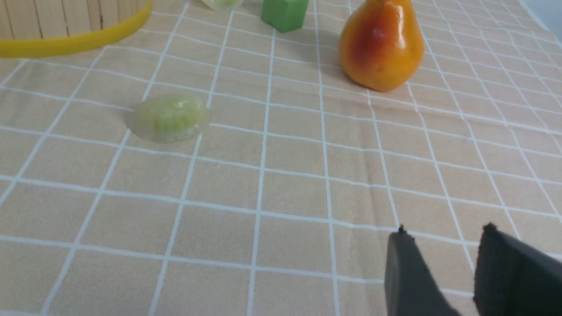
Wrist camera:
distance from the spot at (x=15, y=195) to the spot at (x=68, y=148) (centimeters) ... 4.5
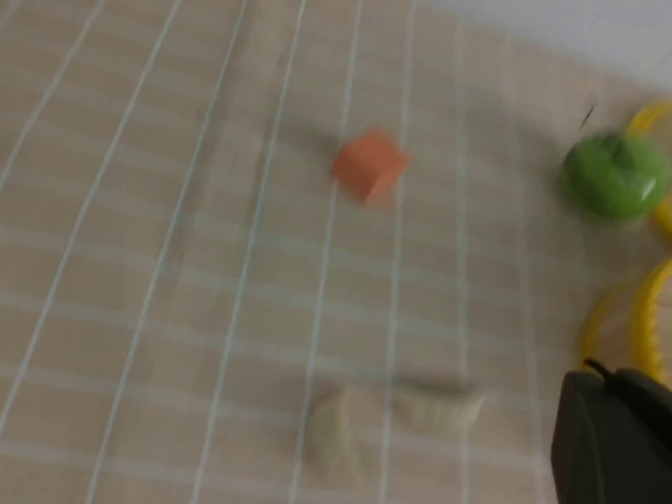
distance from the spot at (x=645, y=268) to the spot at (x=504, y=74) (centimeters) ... 21.3
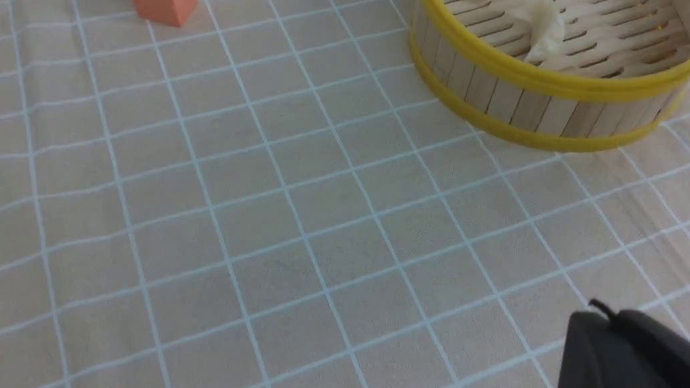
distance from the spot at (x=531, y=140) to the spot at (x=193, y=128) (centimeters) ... 23.4
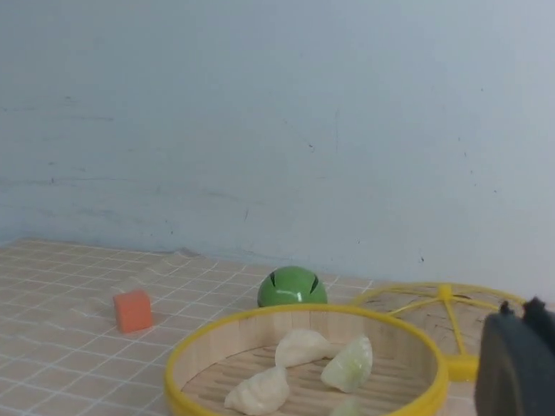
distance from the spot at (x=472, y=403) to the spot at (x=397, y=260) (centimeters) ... 30.4
